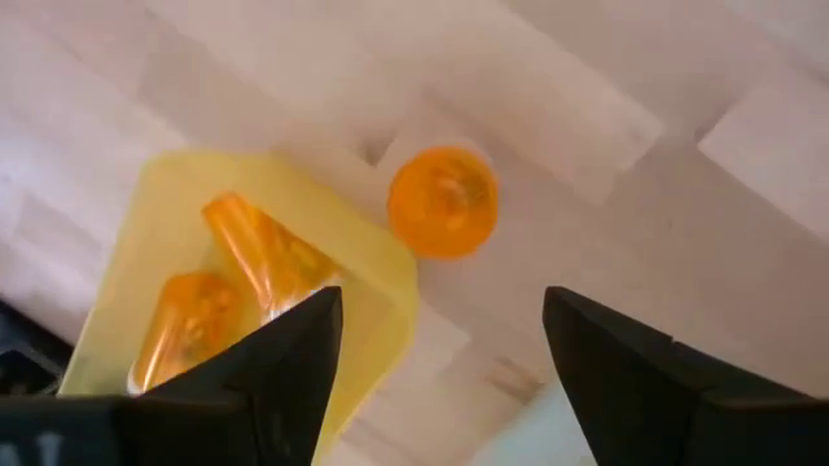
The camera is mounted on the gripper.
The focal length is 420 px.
the yellow bin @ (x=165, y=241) approach depth from the fingertips (meters): 0.09
the yellow bin L/R of the jaws: left
